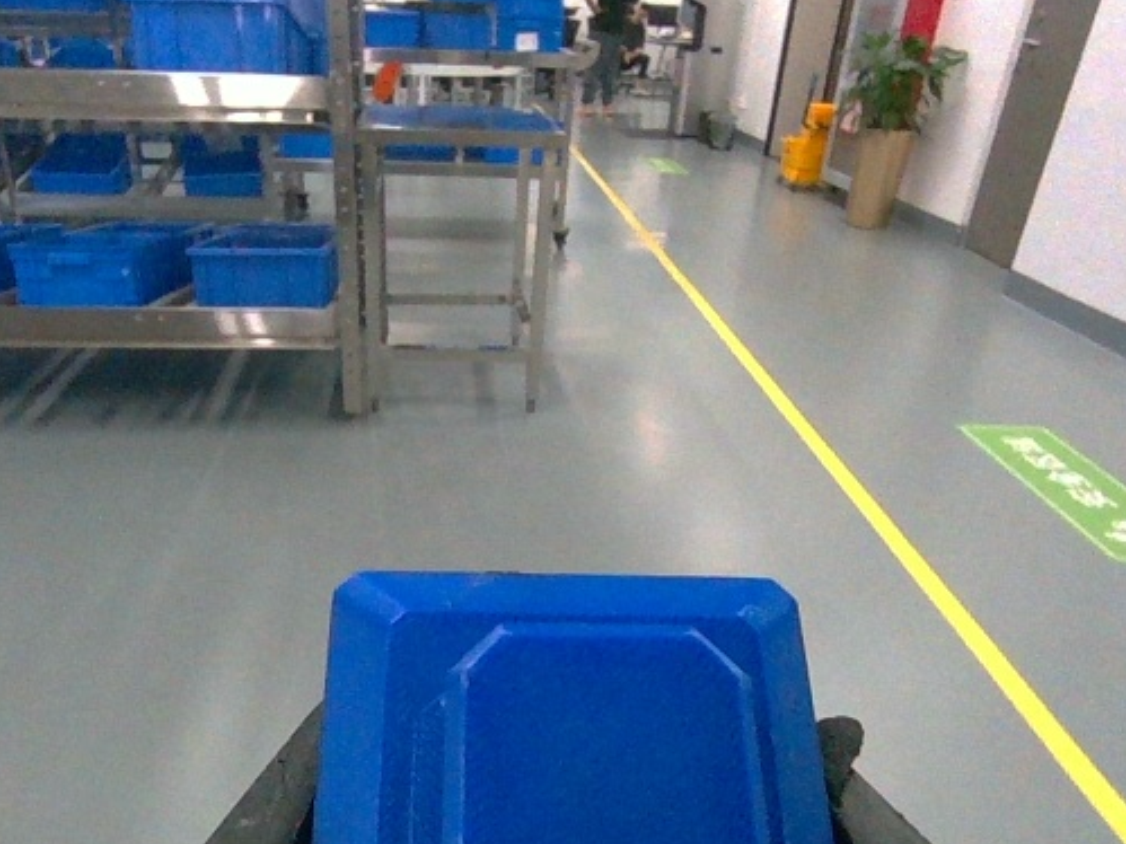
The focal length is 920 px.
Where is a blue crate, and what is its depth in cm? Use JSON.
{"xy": [274, 265], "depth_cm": 228.0}
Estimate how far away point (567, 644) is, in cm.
7.3
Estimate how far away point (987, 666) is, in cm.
171.1
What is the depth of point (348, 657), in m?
0.076
